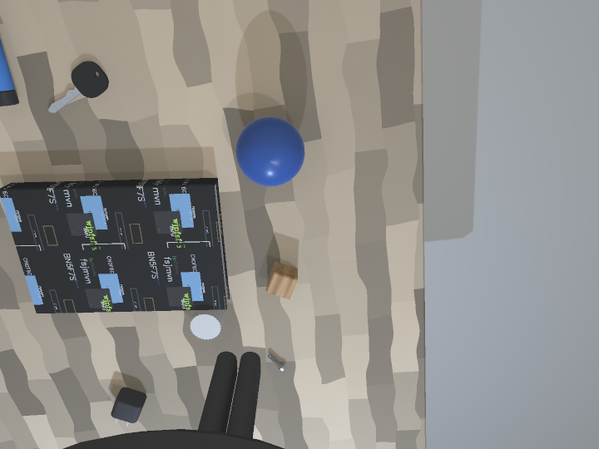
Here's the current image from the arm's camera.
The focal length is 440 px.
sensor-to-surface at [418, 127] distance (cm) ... 38.5
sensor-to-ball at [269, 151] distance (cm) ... 33.6
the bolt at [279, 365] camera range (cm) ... 48.1
